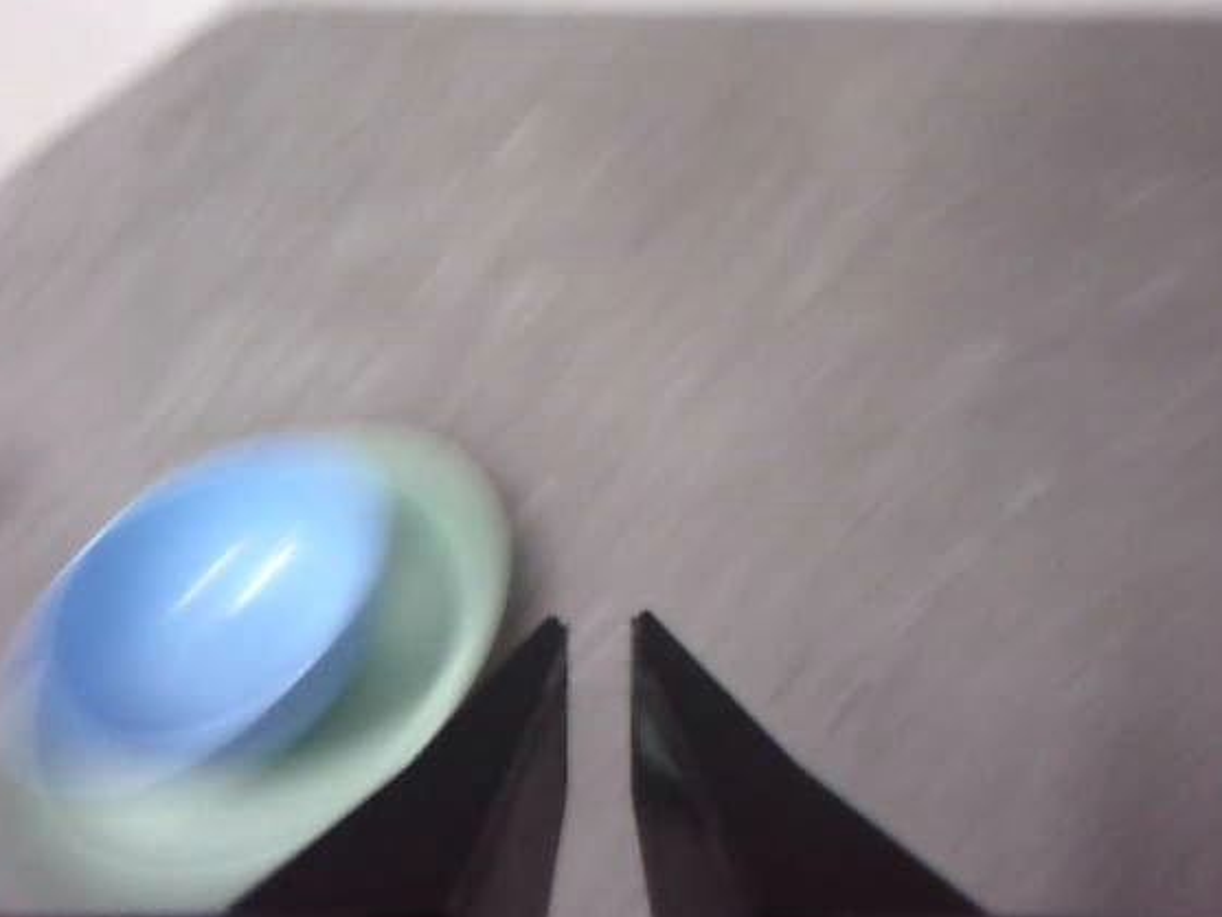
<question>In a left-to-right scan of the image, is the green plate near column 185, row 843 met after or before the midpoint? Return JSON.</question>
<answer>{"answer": "before"}</answer>
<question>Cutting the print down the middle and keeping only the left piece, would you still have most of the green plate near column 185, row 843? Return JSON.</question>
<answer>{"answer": "yes"}</answer>
